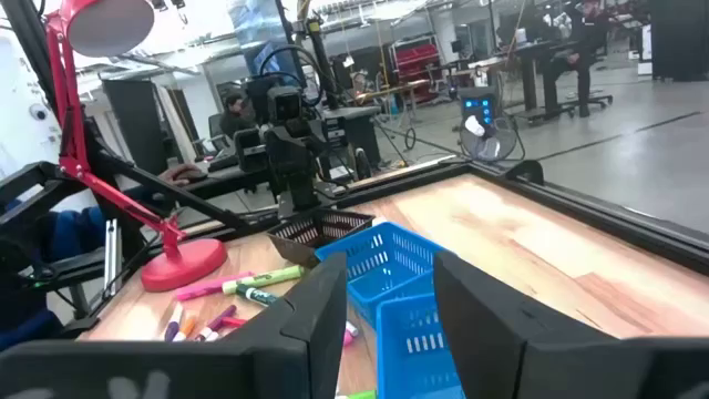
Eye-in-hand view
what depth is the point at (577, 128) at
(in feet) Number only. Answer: 12.7
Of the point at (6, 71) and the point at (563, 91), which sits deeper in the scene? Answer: point at (563, 91)
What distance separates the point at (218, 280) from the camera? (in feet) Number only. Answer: 1.8
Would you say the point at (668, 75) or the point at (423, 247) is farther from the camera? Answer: point at (668, 75)
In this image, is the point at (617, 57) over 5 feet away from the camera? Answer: yes
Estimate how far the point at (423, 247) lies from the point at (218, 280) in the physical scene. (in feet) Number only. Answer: 1.1
